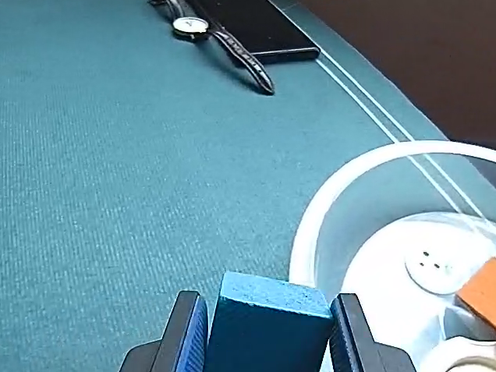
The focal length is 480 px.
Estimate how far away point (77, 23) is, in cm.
38.2
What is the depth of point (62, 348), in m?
0.184
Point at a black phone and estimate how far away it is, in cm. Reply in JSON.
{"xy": [226, 1], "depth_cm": 43.1}
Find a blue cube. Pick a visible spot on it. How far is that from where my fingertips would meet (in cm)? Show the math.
Where the fingertips would meet: at (262, 304), depth ~ 13.1 cm
Blue cube: at (270, 328), depth ~ 11.1 cm
Ahead = object depth - fingertip depth = 11.1 - 13.1 = -2.0 cm
Right of the fingertips ~ 0.2 cm
Down from the fingertips ~ 0.1 cm
Total distance = sqrt(ahead**2 + right**2 + down**2) = sqrt((-2.0)**2 + 0.2**2 + 0.1**2) = 2.0 cm
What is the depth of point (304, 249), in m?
0.202
